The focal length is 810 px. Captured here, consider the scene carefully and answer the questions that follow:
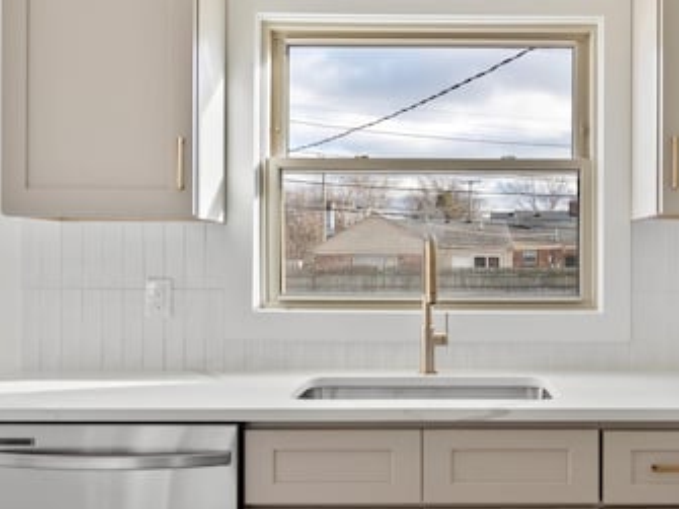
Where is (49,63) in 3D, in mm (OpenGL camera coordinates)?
(-741, 494, -2229)

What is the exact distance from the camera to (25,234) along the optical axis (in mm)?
2561

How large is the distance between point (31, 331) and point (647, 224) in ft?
6.12

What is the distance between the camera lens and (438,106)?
252cm

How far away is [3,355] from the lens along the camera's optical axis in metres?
2.56

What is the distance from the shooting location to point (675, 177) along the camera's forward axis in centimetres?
199

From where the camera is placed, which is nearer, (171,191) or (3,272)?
(171,191)

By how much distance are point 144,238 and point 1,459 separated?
0.82 metres

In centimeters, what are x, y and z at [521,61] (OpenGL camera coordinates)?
(58, 61, -249)

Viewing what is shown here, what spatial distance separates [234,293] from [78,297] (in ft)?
1.53

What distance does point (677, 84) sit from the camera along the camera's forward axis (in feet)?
6.52

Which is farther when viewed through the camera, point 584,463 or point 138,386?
point 138,386

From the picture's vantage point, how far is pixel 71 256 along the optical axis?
8.35 ft

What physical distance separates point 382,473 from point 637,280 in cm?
103

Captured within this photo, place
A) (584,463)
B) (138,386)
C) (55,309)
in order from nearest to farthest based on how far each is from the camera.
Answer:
(584,463)
(138,386)
(55,309)

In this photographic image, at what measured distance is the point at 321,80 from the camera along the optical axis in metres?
2.58

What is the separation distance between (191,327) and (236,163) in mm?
508

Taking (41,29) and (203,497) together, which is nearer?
(203,497)

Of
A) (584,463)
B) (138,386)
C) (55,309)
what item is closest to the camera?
(584,463)

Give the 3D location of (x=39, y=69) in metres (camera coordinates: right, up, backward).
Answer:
(-0.77, 0.48, -2.23)

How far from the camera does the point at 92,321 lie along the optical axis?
99.5 inches

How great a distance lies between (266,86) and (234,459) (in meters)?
1.22

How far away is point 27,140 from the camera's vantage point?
87.9 inches
